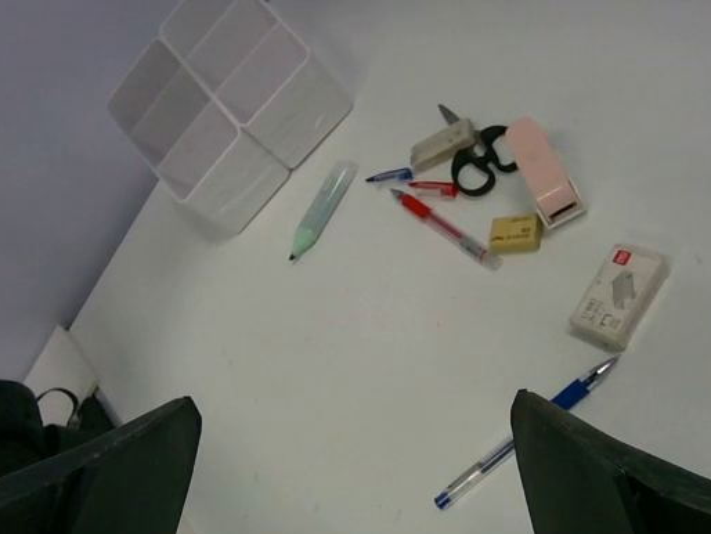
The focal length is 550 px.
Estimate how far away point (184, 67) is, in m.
0.532
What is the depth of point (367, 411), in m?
0.395
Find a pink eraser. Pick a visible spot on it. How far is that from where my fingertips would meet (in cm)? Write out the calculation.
Where the fingertips would meet: at (354, 406), depth ≈ 14.9 cm
Pink eraser: at (556, 197), depth ≈ 33.1 cm
Forward = object depth - fingertip depth = 33.1 - 14.9 = 18.2 cm
Right of the fingertips ≈ 11.7 cm
Down from the fingertips ≈ -10.4 cm
Distance = sqrt(forward^2 + right^2 + down^2) = sqrt(18.2^2 + 11.7^2 + (-10.4)^2) = 24.0 cm
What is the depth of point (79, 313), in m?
0.773
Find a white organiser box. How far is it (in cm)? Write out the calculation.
Location: (242, 54)
Opposite edges: (218, 103), (293, 32)
Apparent span = sqrt((293 - 218)^2 + (103 - 32)^2) = 103 px
Real span ≈ 9.6 cm
Distance = focal length * real span / apparent span = 550 * 9.6 / 103 = 51.3 cm
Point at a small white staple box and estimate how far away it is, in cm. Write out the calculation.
Location: (634, 273)
Opposite edges: (593, 340), (645, 251)
Apparent span = sqrt((645 - 593)^2 + (340 - 251)^2) = 103 px
Real span ≈ 5.7 cm
Distance = focal length * real span / apparent span = 550 * 5.7 / 103 = 30.4 cm
